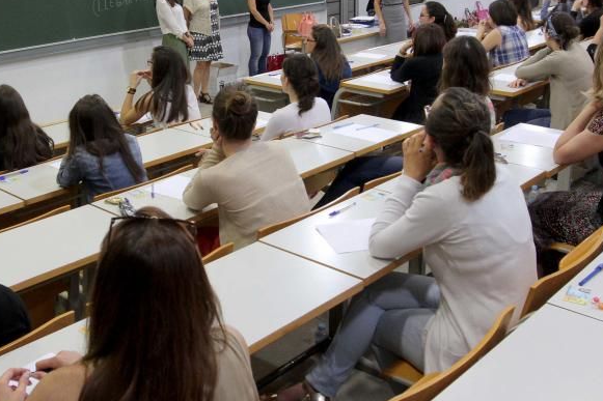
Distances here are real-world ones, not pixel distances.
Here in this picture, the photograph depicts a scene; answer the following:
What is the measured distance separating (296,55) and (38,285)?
2.18 metres

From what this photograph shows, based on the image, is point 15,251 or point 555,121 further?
point 555,121

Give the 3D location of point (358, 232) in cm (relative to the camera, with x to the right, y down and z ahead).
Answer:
(23, 13, 294)

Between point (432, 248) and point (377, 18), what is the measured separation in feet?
21.5

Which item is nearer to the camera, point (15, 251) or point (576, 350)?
point (576, 350)

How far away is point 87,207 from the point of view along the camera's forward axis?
3.34 metres

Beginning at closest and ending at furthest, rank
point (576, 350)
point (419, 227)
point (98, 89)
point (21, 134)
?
point (576, 350), point (419, 227), point (21, 134), point (98, 89)

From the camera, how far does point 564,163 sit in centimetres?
362

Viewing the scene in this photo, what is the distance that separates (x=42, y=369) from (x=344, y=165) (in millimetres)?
2792

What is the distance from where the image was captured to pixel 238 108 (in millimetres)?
3083

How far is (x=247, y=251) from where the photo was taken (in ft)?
9.19

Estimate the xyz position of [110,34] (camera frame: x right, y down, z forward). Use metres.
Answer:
(-1.93, -1.68, 7.17)

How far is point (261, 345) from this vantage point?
2.21 metres

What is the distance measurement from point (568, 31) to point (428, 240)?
318 centimetres

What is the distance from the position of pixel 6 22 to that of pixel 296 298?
5055mm

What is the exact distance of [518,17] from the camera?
22.5ft

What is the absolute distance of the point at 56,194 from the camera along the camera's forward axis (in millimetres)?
3685

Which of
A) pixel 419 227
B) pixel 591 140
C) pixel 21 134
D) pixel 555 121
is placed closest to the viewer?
pixel 419 227

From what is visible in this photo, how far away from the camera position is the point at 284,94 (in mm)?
6209

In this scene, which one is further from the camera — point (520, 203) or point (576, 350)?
point (520, 203)

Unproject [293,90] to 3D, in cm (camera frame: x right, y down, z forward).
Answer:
(-5, -68, 444)

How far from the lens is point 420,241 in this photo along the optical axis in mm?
2520

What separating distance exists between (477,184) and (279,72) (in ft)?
15.3
